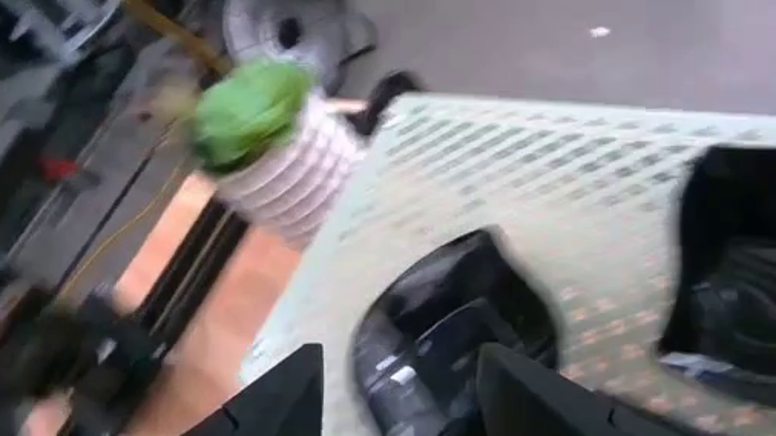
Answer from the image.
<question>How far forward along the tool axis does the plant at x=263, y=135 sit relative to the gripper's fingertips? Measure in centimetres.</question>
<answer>~31.1 cm.</answer>
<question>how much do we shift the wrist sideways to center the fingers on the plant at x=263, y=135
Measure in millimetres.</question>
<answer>86 mm left.</answer>
